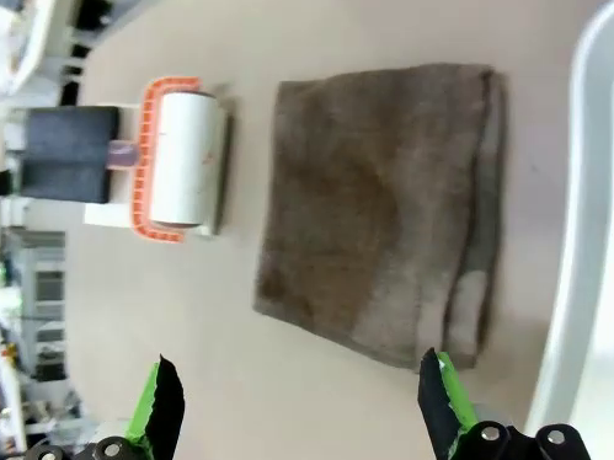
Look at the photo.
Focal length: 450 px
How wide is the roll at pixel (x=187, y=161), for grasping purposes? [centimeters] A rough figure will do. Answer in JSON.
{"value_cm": 5}
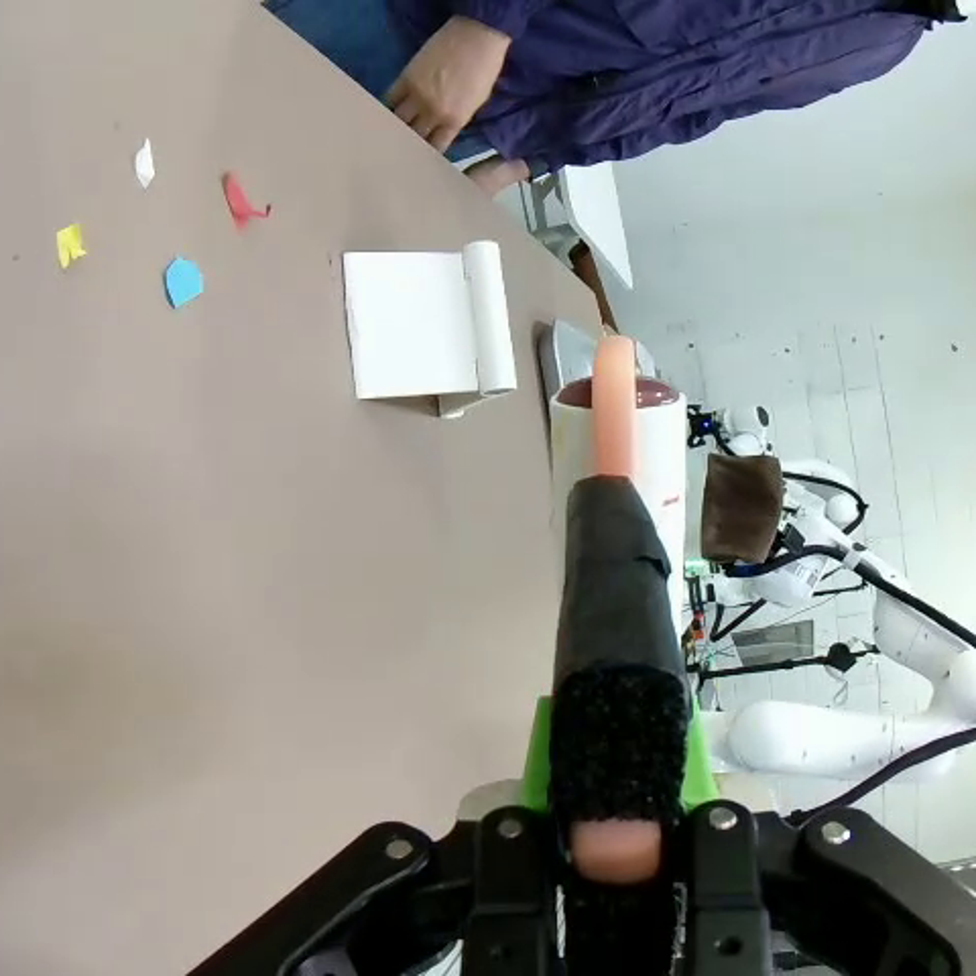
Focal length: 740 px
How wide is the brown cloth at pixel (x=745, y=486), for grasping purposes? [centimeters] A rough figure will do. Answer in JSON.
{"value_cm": 11}
